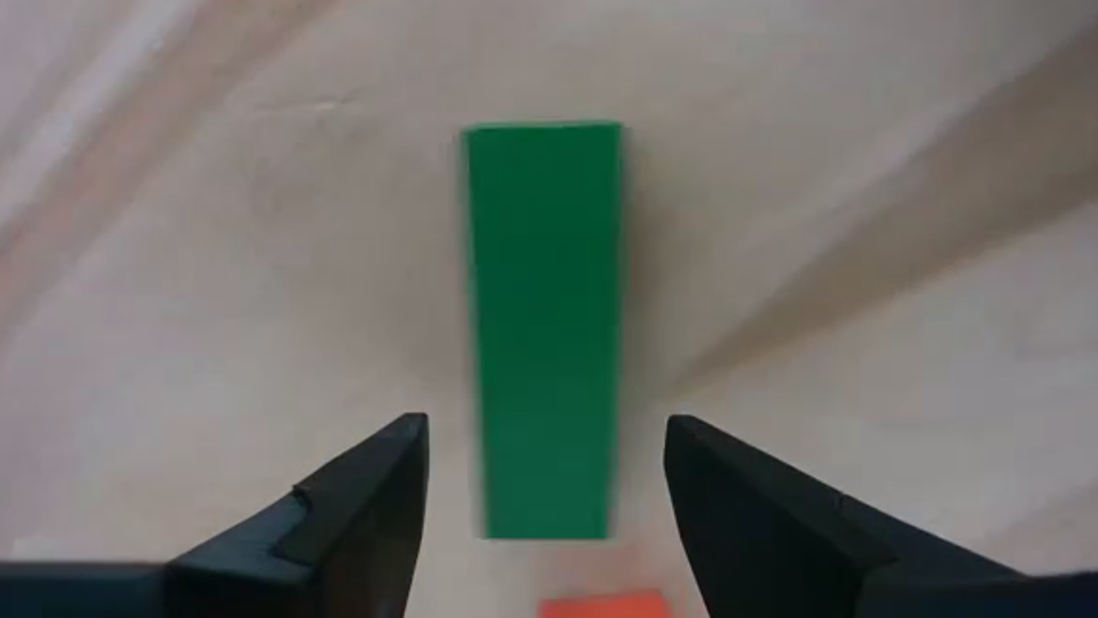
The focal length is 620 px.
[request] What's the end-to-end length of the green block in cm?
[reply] 7.4 centimetres
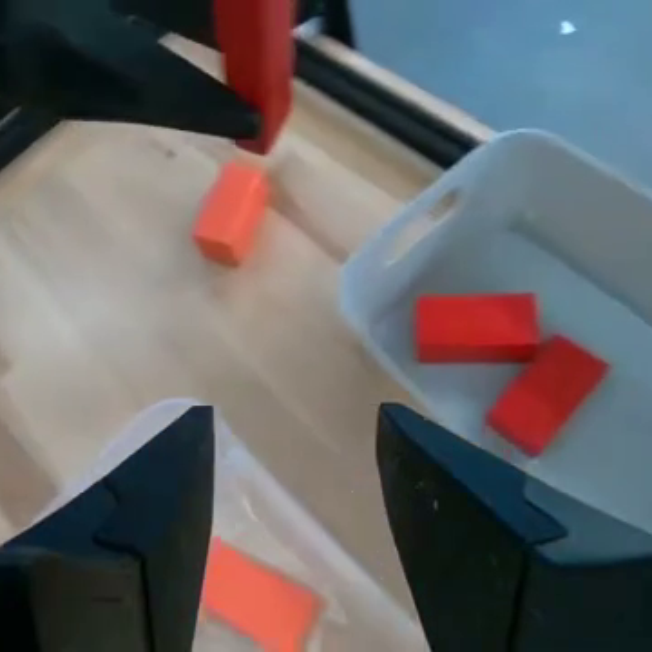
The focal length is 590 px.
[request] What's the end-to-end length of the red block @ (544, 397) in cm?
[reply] 6.3 centimetres
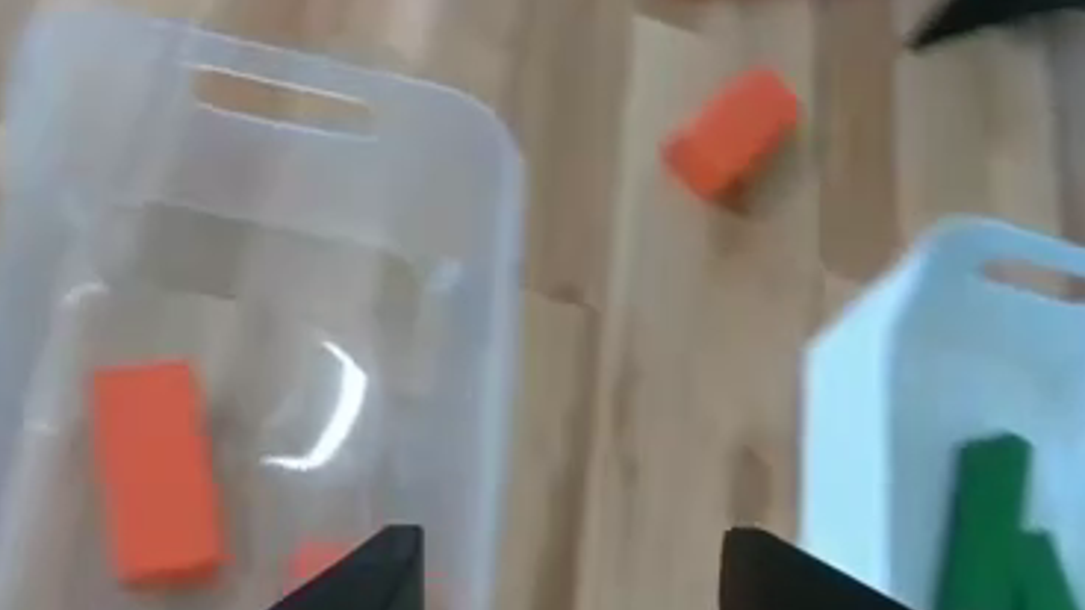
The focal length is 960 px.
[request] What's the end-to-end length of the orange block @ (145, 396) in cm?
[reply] 6.3 centimetres
